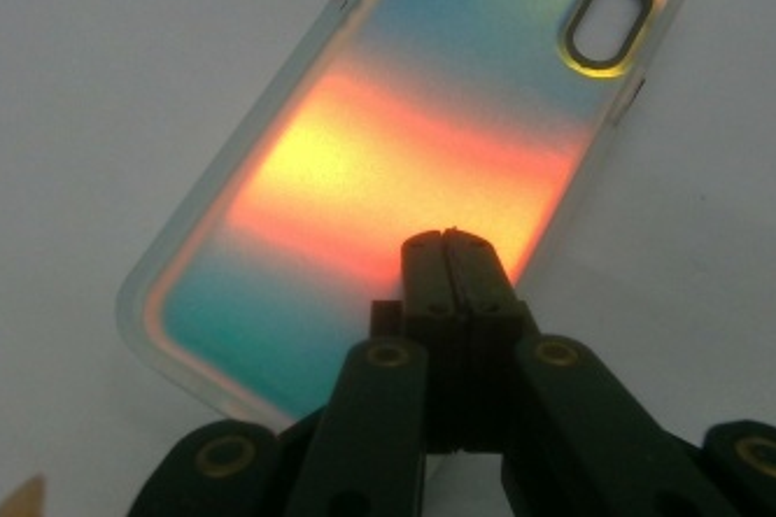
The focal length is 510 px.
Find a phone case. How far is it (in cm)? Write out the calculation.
Pixel: (427, 119)
Opposite edges: (285, 66), (533, 248)
Apparent size = √((533 - 285)² + (248 - 66)²) = 308 px
Real size ≈ 7.7 cm
Depth = focal length · real size / apparent size = 510 · 7.7 / 308 = 12.8 cm
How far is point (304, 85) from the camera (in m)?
0.127
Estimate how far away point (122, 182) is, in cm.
12.3
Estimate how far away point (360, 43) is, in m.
0.129
